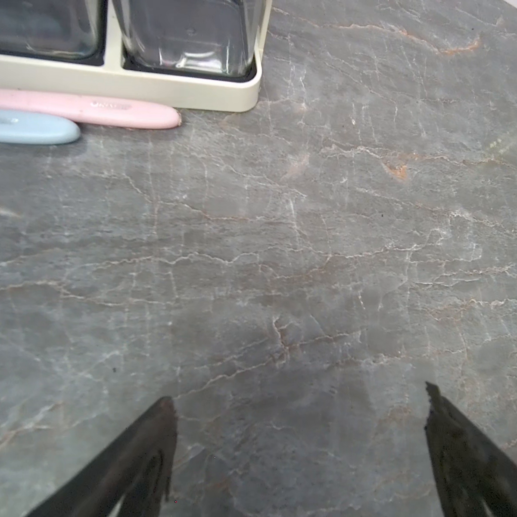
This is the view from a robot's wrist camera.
Query: Determine the vertical component, in the gripper camera image, of the pink toothbrush's offset from the gripper's pointing line. Reply in plain English.
Result: About 0.083 meters up.
Query: Give the horizontal offset in the image from the fingertips to the pink toothbrush. Reply in plain English.
Result: Approximately 0.113 meters to the left.
Query: What is the depth gap between the gripper fingertips and the pink toothbrush, along the approach direction only? Reply in plain English.
Result: 0.099 meters more.
